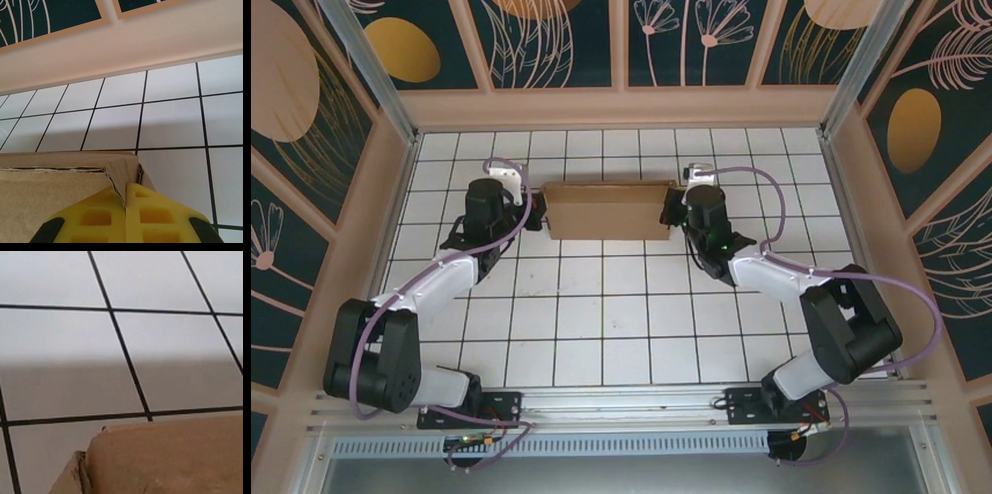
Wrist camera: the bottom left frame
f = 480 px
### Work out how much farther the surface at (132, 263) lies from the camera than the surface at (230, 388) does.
About 2.3 in further away.

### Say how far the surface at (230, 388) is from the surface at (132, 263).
They're about 5.7 in apart.

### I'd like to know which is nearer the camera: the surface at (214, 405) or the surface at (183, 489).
That would be the surface at (183, 489).

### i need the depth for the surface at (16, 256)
The depth is 15.4 in.

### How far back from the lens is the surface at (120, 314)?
15.3 in.

